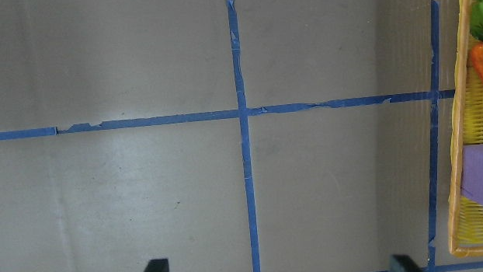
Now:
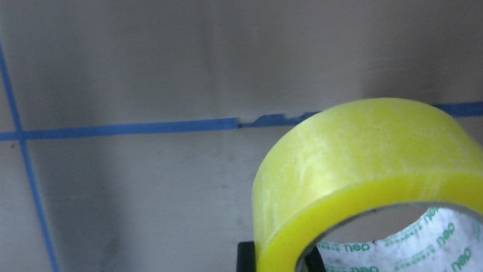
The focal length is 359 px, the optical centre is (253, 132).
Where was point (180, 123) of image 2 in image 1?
[16, 132]
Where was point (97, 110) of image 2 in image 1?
out of view
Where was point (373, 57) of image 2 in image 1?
[142, 88]
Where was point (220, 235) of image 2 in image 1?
[52, 212]
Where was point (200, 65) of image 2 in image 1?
[30, 92]
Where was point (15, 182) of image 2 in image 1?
out of view
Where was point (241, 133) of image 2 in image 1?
[62, 137]
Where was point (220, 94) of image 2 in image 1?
[46, 111]
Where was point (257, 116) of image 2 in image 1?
[73, 126]
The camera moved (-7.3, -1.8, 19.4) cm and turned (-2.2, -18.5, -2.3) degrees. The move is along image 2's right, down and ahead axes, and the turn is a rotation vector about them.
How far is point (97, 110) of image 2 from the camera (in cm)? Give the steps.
In image 1: out of view, so can't triangulate
Depth by eye ≈ 34.4 cm
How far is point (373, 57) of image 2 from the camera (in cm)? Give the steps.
In image 1: (142, 88)
Lens distortion: small
Corrected for the turn = (142, 88) rotated by (2.2, 18.5, 2.3) degrees = (263, 74)
Parallax in x = 263 - 373 = -110 px
Pixels from centre = 263 - 253 = 10 px
Depth = (focal length · move right - pixels from centre · move ahead) / parallax = (359 · (-7.3) - 10 · 19.4) / (-110) = (-2620.7 - 194) / (-110) = -2814.7 / (-110) = 25.6 cm
